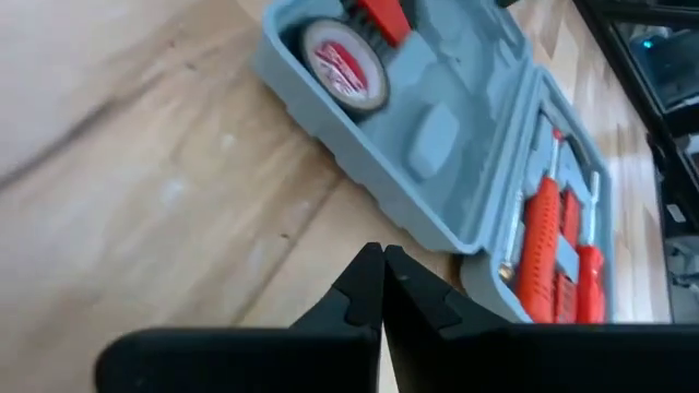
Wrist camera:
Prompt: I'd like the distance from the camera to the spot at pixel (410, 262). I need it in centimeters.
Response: About 8.9 centimeters.

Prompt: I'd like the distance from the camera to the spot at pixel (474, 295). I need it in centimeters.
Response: About 17.4 centimeters.

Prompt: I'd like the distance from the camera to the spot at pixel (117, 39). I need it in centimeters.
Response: About 11.1 centimeters.

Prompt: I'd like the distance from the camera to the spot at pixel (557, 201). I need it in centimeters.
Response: About 23.2 centimeters.

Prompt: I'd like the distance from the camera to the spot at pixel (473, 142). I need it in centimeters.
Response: About 20.9 centimeters.

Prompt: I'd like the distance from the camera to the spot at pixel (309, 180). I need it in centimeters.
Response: About 14.2 centimeters.

